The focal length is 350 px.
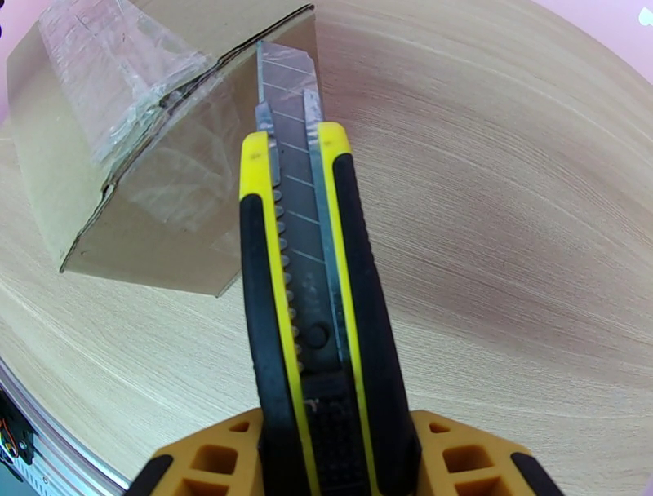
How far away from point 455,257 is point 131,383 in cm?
28.6

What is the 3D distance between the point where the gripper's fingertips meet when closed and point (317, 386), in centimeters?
2.7

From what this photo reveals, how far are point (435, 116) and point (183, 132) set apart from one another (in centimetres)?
23.3

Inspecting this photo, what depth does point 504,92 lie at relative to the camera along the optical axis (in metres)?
0.28

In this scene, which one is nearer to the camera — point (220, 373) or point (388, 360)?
point (388, 360)

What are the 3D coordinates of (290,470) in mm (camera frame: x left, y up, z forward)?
(11, -49, 66)

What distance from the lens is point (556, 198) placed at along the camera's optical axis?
257 mm

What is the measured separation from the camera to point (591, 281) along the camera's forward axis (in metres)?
0.24

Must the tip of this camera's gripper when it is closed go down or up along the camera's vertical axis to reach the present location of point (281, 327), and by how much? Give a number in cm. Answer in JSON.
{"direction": "up", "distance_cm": 3.3}

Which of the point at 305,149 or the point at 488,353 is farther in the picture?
the point at 488,353

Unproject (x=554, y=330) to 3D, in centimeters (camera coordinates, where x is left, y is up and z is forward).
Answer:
(-18.4, -6.3, 23.9)

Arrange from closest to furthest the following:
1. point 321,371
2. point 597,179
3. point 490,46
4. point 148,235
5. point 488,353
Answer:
point 321,371 < point 148,235 < point 488,353 < point 597,179 < point 490,46

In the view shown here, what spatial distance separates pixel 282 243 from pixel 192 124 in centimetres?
5.7

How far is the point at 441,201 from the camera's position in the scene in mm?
257

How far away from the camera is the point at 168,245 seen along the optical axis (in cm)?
14.1

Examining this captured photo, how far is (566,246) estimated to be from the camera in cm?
25.0

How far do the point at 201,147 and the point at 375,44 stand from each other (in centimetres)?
25.6

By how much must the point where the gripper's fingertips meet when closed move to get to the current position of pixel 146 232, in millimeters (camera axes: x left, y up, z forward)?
(78, 58, 30)

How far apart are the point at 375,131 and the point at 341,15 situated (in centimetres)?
15.6

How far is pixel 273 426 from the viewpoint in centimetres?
6.9

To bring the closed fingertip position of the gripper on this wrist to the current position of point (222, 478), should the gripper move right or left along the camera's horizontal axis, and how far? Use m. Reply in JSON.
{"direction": "left", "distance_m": 0.026}

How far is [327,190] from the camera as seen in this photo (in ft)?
0.27

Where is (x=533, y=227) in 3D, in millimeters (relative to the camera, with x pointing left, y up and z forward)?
(-166, 24, 253)

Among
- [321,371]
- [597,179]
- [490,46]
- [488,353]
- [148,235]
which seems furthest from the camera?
[490,46]

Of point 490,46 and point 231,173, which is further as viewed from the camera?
point 490,46

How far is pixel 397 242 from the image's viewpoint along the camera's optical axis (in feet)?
0.83

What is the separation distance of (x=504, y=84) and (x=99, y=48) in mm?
336
